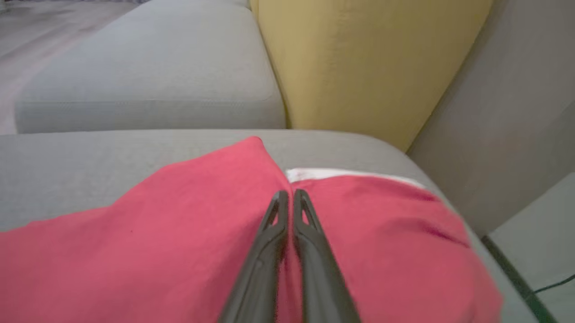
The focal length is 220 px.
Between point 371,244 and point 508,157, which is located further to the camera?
point 508,157

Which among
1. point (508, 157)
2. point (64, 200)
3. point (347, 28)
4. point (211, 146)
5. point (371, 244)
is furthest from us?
point (508, 157)

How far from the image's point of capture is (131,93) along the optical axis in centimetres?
42.2

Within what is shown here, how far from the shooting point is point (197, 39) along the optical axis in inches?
25.16

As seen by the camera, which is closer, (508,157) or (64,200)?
(64,200)

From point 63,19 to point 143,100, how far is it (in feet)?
9.657

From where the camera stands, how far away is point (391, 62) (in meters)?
0.378

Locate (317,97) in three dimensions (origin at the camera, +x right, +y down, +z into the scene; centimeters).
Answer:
(5.8, -16.1, 43.2)

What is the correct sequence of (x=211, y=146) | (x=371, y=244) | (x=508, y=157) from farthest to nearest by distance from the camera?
1. (x=508, y=157)
2. (x=211, y=146)
3. (x=371, y=244)

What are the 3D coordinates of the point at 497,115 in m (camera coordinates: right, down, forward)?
(0.393, -0.119, 0.400)

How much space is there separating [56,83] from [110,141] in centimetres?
32.0

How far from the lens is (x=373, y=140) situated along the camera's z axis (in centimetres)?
36.7

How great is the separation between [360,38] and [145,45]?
54.1cm

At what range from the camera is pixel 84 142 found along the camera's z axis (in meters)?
0.267

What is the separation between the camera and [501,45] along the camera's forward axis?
377 mm

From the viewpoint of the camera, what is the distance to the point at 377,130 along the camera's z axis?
476 millimetres

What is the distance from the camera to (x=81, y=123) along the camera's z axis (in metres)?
0.412

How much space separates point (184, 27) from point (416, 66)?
2.379ft

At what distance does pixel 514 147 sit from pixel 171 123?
64.5 centimetres

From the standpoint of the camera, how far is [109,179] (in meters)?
0.221

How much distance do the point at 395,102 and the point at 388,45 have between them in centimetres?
11.4

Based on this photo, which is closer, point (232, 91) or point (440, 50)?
point (440, 50)

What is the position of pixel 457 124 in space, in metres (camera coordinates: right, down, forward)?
(0.373, -0.120, 0.477)
